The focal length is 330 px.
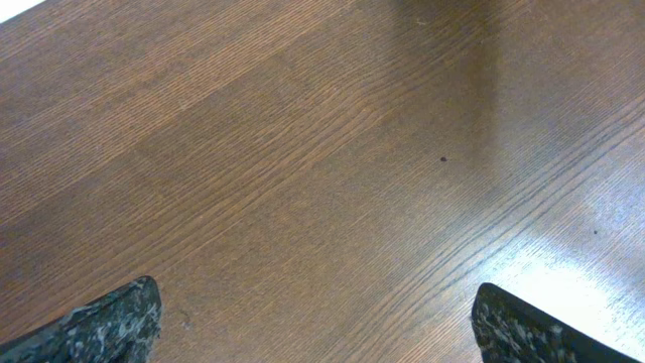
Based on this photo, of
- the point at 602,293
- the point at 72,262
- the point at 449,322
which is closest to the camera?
the point at 72,262

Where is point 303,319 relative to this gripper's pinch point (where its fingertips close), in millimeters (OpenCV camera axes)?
(-15, 82, 180)

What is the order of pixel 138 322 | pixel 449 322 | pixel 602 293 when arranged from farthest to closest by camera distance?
pixel 602 293
pixel 449 322
pixel 138 322

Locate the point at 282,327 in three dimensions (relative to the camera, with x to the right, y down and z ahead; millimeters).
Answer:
(-34, 121, 272)

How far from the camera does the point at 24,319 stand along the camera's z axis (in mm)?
251

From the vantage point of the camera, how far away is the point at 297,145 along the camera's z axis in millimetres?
292

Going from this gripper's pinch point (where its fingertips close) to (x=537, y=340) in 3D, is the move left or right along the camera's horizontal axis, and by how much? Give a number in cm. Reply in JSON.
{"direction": "right", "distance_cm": 4.7}

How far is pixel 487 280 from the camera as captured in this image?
0.979 ft

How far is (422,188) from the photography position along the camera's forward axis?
30.1 cm

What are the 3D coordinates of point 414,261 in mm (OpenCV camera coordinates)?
(82, 71, 292)

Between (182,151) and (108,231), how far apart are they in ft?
0.29

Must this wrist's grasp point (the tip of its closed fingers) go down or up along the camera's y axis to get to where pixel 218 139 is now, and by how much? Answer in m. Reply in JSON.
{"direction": "up", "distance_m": 0.071}

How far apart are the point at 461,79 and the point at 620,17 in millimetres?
202

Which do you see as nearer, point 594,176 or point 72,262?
point 72,262

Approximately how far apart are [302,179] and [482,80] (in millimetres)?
203

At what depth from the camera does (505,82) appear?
1.064 ft

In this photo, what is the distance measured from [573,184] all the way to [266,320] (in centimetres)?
32.0

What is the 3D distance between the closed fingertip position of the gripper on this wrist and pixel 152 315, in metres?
0.05

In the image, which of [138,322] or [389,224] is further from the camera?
[389,224]

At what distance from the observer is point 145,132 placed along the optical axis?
27.7cm

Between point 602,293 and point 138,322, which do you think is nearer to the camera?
point 138,322

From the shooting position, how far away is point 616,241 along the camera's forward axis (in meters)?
0.32

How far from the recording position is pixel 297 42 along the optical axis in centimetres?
30.3

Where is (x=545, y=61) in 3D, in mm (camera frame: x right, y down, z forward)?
(228, -124, 333)

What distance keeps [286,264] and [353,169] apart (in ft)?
0.33

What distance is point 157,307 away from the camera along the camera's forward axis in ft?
0.31
